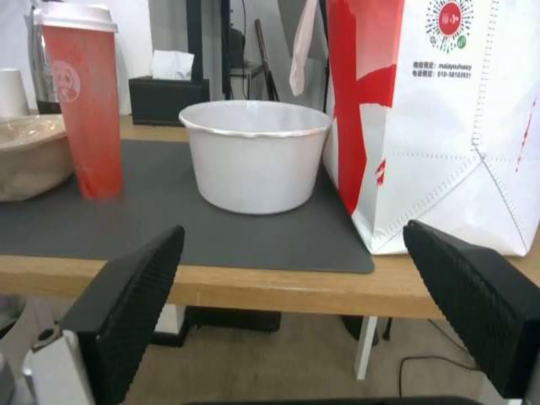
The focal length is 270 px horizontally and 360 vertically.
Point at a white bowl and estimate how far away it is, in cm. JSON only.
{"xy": [256, 149], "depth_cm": 33.4}
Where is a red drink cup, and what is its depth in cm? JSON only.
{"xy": [79, 31], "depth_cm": 31.2}
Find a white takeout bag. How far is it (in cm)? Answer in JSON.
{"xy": [433, 103], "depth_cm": 27.8}
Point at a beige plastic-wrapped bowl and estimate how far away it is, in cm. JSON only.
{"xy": [36, 163], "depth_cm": 36.4}
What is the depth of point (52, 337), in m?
0.067
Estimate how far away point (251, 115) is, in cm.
53.3
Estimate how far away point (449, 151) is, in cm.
28.7
